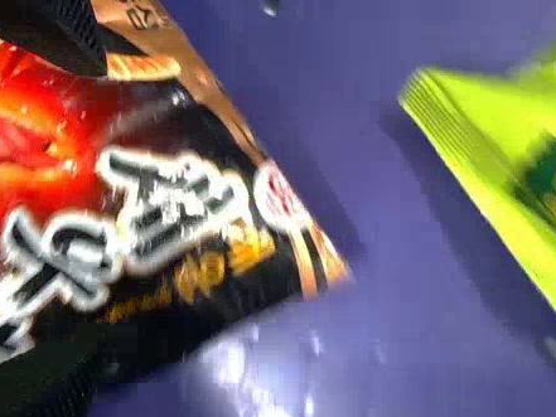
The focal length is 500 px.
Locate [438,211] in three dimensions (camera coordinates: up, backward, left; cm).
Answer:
(-0.1, -18.7, -6.1)

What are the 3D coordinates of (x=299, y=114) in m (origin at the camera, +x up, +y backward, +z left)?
(0.039, -0.206, -0.009)

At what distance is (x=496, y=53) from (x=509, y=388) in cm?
12.7

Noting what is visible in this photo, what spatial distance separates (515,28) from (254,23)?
0.355 ft

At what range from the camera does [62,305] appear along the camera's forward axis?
18.1cm

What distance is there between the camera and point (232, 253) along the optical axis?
18.2cm

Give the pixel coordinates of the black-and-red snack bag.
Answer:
(174, 208)

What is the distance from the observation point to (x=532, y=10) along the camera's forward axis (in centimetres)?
19.1

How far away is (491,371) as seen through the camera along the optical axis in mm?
175

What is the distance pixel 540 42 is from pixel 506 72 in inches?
0.76

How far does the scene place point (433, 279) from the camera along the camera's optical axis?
18.4cm

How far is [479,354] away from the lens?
0.579 feet

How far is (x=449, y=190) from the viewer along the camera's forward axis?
0.613ft

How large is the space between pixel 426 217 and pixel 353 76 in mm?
65

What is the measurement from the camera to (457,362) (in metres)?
0.178
